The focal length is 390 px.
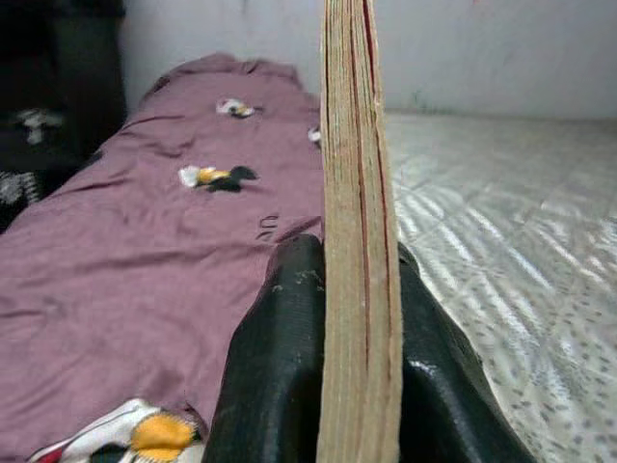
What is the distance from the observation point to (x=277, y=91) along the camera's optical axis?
116.8 centimetres

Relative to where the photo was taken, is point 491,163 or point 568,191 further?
point 491,163

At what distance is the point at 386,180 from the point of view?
6.9 centimetres

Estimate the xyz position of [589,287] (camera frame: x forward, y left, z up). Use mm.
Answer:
(473, -336, -69)

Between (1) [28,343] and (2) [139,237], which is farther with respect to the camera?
(2) [139,237]

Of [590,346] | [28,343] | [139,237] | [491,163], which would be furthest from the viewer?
[491,163]

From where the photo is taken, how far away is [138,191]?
60.5cm

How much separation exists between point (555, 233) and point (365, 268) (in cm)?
65.1

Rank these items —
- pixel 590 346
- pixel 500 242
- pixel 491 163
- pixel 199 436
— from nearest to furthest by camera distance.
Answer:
pixel 199 436 < pixel 590 346 < pixel 500 242 < pixel 491 163

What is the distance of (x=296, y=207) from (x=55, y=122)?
77.5 cm

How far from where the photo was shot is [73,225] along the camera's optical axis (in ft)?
1.621

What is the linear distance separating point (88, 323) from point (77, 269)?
3.76 inches

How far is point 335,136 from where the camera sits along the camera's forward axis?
8.1 centimetres

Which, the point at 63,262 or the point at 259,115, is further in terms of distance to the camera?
the point at 259,115

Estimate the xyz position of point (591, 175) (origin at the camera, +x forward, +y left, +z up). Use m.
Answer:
(0.882, -0.631, 0.126)

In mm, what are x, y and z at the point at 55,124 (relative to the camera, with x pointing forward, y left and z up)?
(972, 637, 263)

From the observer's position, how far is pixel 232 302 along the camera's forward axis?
373mm

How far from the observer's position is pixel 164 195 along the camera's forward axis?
0.595m

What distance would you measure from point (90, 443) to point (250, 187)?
0.442 meters

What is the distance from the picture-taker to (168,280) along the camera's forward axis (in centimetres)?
39.4

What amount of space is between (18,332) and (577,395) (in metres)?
0.462

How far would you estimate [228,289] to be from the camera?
0.391 meters

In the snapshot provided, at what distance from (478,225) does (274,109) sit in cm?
69.0
